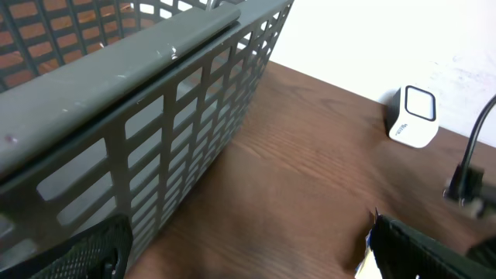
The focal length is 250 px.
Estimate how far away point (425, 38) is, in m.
0.539
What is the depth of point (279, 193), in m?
0.387
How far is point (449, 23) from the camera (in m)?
0.512
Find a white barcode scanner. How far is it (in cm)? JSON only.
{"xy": [412, 119], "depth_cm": 51.9}
